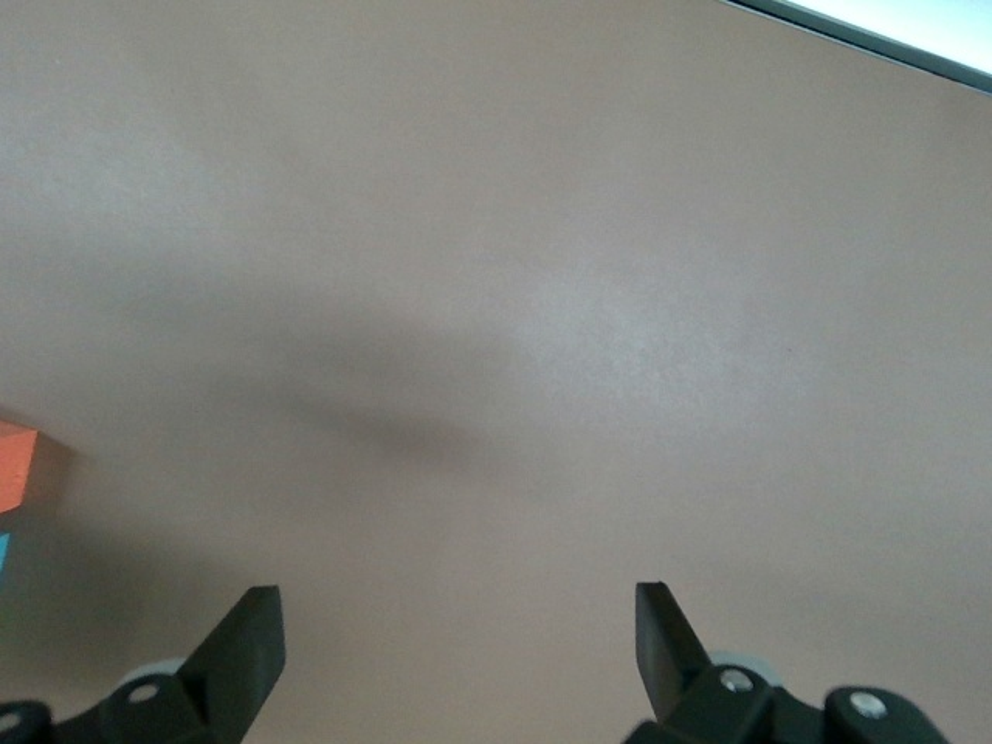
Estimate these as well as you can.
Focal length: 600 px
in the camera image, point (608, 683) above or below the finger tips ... Below.
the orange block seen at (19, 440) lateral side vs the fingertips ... Left.
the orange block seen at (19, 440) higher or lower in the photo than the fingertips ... Higher.
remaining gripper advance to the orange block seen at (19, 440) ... 26.1 cm.
